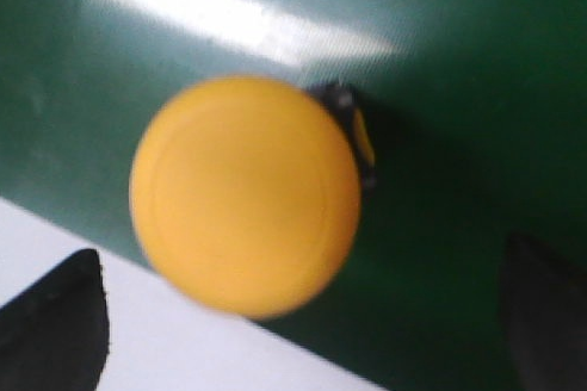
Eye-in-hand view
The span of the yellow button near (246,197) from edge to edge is 4 cm.
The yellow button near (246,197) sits 10 cm from the camera.
